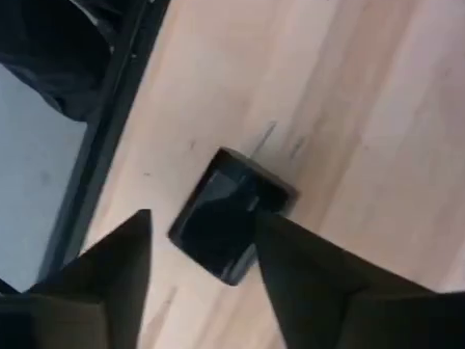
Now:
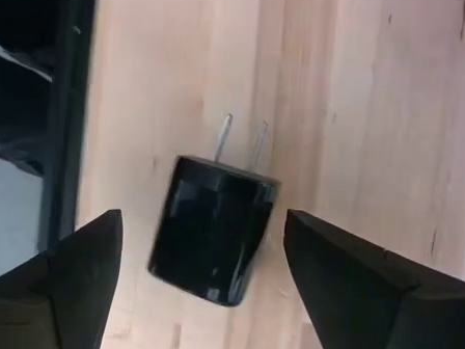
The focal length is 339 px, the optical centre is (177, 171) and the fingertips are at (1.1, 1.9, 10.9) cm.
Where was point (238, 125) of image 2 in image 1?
[277, 132]
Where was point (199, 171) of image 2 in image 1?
[233, 166]
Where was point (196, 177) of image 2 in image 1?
[229, 169]
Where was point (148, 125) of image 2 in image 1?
[196, 111]
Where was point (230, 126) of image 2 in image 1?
[271, 132]
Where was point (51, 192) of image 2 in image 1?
[91, 147]
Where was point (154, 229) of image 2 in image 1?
[181, 202]
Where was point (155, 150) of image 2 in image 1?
[196, 134]
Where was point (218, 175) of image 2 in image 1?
[247, 172]
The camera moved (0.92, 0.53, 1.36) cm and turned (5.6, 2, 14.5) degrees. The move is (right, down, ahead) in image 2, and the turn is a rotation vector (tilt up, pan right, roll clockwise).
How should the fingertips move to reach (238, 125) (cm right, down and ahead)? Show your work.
Match in image 1: (277, 132)
Lens distortion: small
Corrected for the turn = (277, 132) rotated by (-5.6, -2, -14.5) degrees = (255, 143)
Parallax in y = 143 - 125 = 18 px
Pixels from centre = 143 - 171 = -28 px
Depth = (focal length * move down - pixels from centre * move ahead) / parallax = (339 * 0.53 - (-28) * 1.36) / 18 = (179.67 - (-38.08)) / 18 = 217.75 / 18 = 12.1 cm
Right of the camera = (x - centre x) * depth / focal length = (238 - 177) * 12.1 / 339 = 2.2 cm
Down from the camera = (y - centre y) * depth / focal length = (125 - 171) * 12.1 / 339 = -1.6 cm
From the fingertips = (right, down, depth) - fingertips = (2.2, -1.6, 12.1) - (1.1, 1.9, 10.9) = (1.1, -3.5, 1.2) cm
Between the fingers? no
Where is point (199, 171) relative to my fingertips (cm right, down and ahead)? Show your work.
Match in image 1: (233, 166)
Lens distortion: small
Corrected for the turn = (233, 166) rotated by (-5.6, -2, -14.5) degrees = (222, 186)
Parallax in x = 222 - 199 = 23 px
Pixels from centre = 222 - 177 = 45 px
Depth = (focal length * move right - pixels from centre * move ahead) / parallax = (339 * 0.92 - 45 * 1.36) / 23 = (311.88 - 61.2) / 23 = 250.68 / 23 = 10.9 cm
Right of the camera = (x - centre x) * depth / focal length = (199 - 177) * 10.9 / 339 = 0.7 cm
Down from the camera = (y - centre y) * depth / focal length = (171 - 171) * 10.9 / 339 = 0.0 cm
From the fingertips = (right, down, depth) - fingertips = (0.7, 0.0, 10.9) - (1.1, 1.9, 10.9) = (-0.4, -1.9, 0.0) cm
Between the fingers? maybe
